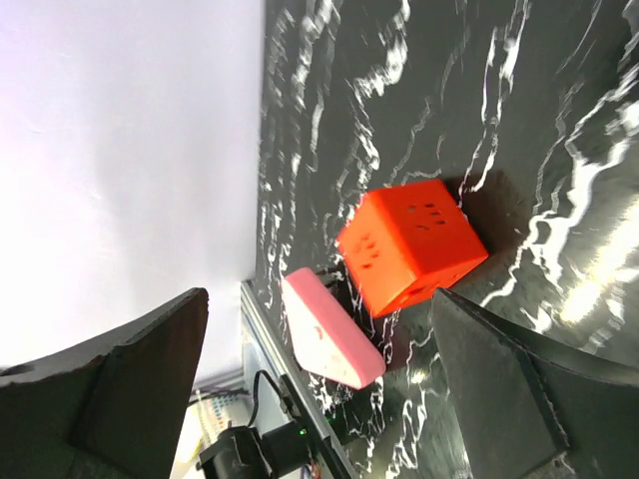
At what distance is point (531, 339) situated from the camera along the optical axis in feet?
0.30

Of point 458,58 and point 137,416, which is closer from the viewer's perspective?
point 137,416

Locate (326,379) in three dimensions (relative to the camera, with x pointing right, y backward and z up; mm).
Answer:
(4, -493, -171)

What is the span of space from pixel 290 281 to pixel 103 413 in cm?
32.1

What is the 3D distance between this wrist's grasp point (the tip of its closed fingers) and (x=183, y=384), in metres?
0.06

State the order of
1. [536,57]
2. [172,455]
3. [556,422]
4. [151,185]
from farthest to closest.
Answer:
[151,185] → [536,57] → [172,455] → [556,422]

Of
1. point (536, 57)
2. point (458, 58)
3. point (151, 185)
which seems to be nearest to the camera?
point (536, 57)

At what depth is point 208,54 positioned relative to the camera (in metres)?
0.48

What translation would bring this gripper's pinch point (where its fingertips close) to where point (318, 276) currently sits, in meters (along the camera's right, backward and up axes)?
(-0.005, -0.299, -0.018)

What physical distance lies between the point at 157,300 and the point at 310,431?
13.60 inches

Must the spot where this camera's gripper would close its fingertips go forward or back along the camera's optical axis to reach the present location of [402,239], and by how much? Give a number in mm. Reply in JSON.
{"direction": "forward", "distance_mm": 65}

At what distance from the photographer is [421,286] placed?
226 mm

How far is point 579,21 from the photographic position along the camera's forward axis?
0.551 feet

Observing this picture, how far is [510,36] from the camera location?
196 millimetres

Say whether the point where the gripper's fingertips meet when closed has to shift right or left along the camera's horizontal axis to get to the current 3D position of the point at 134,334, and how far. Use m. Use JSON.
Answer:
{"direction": "left", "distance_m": 0.045}

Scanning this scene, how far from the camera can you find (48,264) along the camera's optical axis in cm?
55.3

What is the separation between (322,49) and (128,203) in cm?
36.2

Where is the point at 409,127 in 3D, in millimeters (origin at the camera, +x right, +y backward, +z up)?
(60, -272, 81)

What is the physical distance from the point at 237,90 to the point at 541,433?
0.54 m

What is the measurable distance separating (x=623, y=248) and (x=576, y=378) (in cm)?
14.1

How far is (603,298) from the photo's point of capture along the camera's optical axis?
0.596ft

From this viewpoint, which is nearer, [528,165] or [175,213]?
[528,165]

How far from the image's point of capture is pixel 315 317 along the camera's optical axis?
1.230 feet

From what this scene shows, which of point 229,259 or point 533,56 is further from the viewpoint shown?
point 229,259

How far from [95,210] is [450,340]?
21.63 inches

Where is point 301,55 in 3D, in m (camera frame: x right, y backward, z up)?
(-0.022, -0.386, 0.187)

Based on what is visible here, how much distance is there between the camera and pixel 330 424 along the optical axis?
20.08 inches
